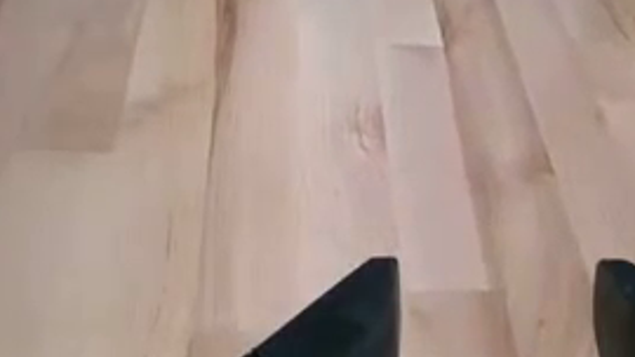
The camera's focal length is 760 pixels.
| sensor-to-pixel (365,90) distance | 446 mm |
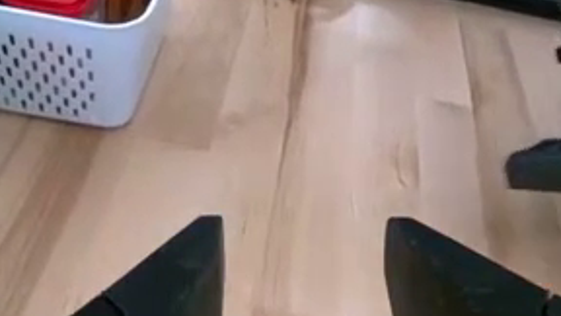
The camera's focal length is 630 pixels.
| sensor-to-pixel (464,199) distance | 415 mm |
